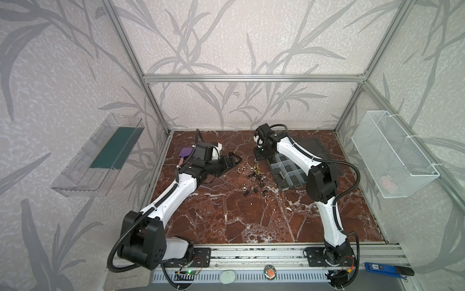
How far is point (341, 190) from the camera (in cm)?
95.8
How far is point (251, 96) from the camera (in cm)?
108.8
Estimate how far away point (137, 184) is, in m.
0.946
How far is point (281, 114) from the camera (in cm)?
119.6
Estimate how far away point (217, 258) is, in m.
0.763
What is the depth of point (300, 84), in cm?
102.6
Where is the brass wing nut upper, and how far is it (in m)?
(258, 170), 1.024 m
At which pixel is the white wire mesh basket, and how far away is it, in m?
(397, 172), 0.776 m
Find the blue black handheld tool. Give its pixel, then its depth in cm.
(397, 271), 74.3 cm
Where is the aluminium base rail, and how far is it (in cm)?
(212, 263), 74.4 cm
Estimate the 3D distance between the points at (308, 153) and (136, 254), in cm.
56.8
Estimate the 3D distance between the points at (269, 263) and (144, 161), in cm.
83.3
